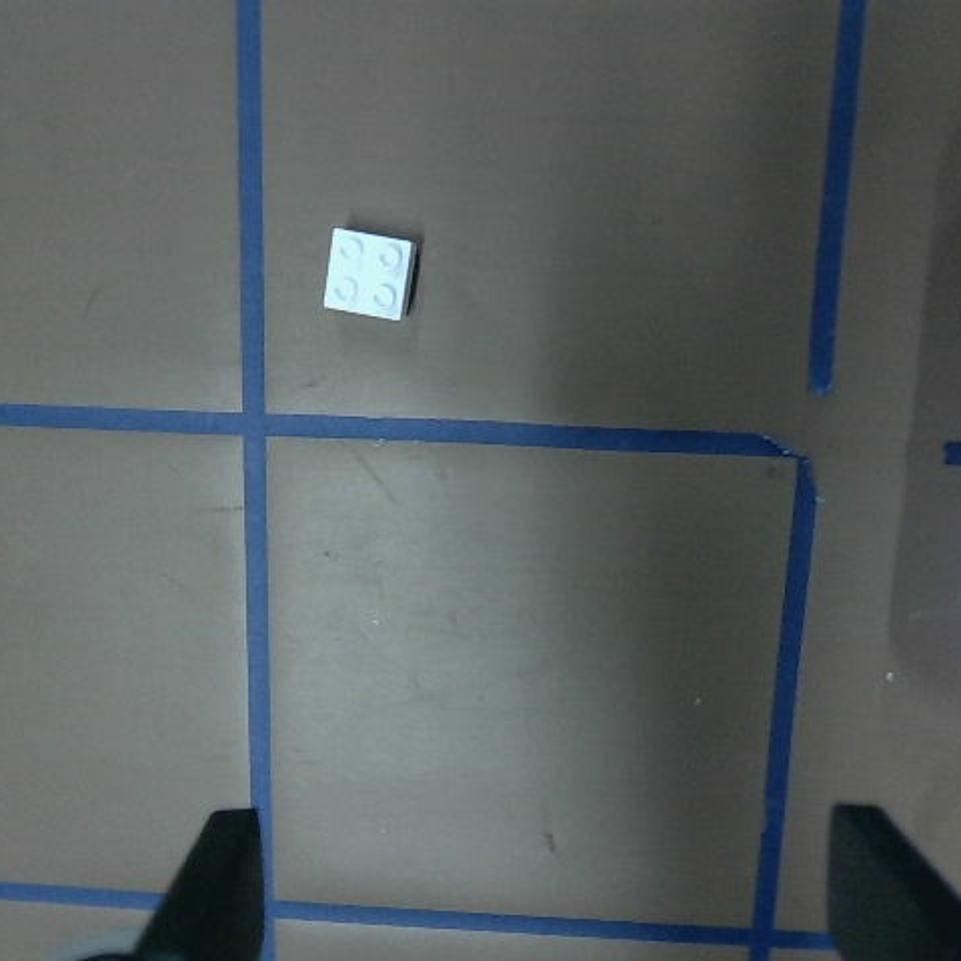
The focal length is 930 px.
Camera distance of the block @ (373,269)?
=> 0.360 m
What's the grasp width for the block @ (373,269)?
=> 0.033 m
